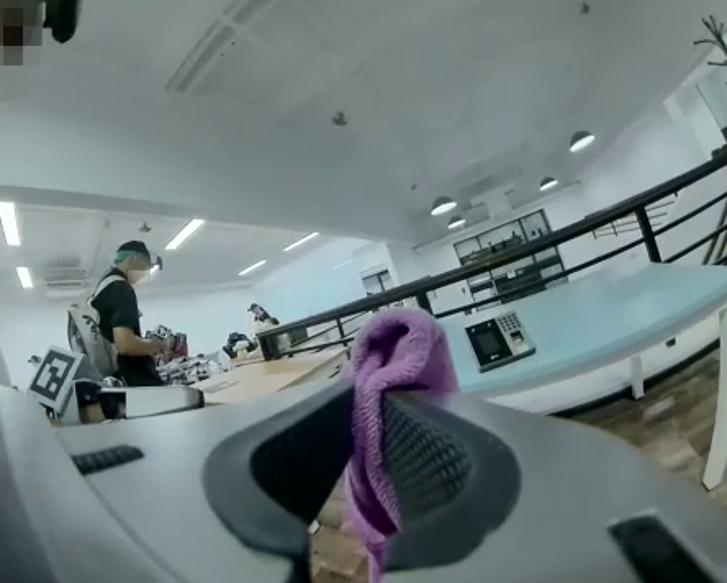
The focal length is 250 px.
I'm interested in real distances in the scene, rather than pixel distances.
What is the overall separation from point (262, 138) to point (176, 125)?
1098 millimetres

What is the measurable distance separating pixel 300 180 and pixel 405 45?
2158mm

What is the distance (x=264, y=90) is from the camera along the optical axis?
2.160 metres

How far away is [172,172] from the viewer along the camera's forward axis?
170.7 centimetres

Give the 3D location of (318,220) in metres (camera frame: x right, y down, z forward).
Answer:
(-0.639, -0.995, 3.342)

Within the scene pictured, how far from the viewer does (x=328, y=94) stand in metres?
2.462

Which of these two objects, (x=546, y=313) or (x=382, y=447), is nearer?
(x=382, y=447)

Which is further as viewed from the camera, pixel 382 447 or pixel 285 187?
pixel 285 187

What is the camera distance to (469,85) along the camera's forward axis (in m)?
2.631

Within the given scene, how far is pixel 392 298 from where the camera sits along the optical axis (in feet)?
5.242

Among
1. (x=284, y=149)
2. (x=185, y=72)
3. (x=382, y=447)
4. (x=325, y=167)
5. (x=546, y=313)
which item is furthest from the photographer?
(x=325, y=167)

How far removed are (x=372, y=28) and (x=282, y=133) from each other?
1744 mm

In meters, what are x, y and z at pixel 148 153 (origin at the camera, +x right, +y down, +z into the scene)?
(-1.858, -1.114, 1.504)

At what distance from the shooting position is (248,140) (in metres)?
2.388

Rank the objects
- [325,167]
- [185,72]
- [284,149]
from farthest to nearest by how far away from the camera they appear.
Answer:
[325,167]
[284,149]
[185,72]

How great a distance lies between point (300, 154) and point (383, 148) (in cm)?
144.6

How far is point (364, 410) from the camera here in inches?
4.06

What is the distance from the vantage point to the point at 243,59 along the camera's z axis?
170.3 cm

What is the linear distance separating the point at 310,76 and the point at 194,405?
10.556 feet

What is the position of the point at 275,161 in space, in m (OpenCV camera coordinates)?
(-1.112, -1.608, 2.731)

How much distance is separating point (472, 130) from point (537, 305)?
159.25 inches

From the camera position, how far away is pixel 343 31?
170.5 cm

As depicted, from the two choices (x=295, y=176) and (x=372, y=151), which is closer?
(x=295, y=176)
